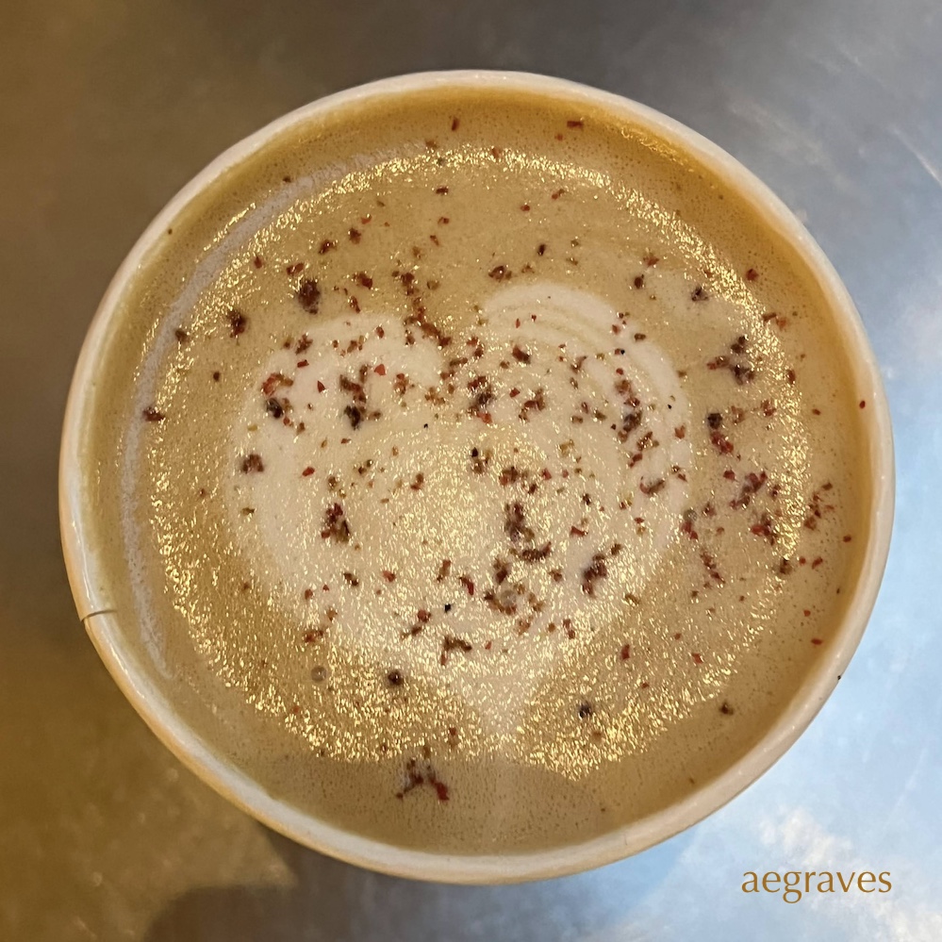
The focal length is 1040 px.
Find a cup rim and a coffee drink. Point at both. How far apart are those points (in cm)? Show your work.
Cup rim: at (432, 862), depth ≈ 10.4 cm
Coffee drink: at (479, 471), depth ≈ 11.3 cm
Gap across the image ≈ 3.9 cm
Depth gap = 11.3 - 10.4 = 0.9 cm
Straight-line distance = sqrt(gap across the image^2 + depth gap^2) = sqrt(3.9^2 + 0.9^2) = 4.0 cm
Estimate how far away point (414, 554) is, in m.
0.112
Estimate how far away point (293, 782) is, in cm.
10.8
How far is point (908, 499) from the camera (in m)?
0.131
